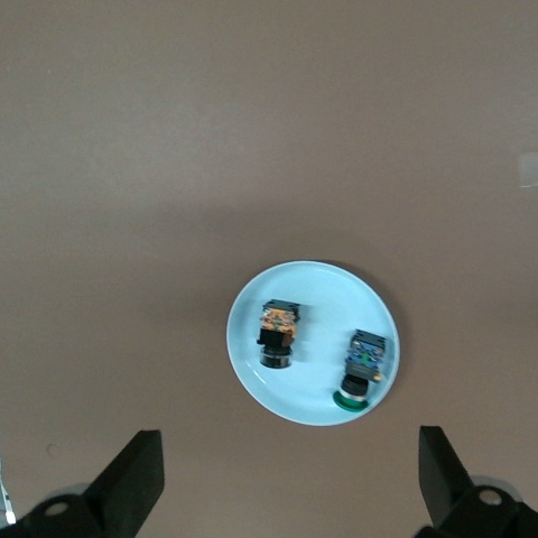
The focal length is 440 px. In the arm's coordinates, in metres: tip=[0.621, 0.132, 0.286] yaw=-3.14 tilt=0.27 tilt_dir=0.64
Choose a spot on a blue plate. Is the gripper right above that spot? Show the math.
Blue plate: pixel (339, 305)
Spot straight below the gripper: (373, 266)
Offset right in the image ≈ -0.035 m
Offset up in the image ≈ -0.043 m
Image right, in the arm's axes = (cos(yaw), sin(yaw)) = (cos(-3.14), sin(-3.14)) = (-1.000, -0.002)
Image up, in the arm's axes = (-sin(yaw), cos(yaw)) = (0.002, -1.000)
Move = offset right × image right + offset up × image up = -0.035 × (-1.000, -0.002) + (-0.043) × (0.002, -1.000) = (0.035, 0.043) m
Goal = tip + move = (0.621, 0.132) + (0.035, 0.043) = (0.656, 0.175) m
Length of the move = √(0.035² + 0.043²) = 0.055 m
Lined up (within 0.02 m)? 0.055 ≥ 0.02, so no
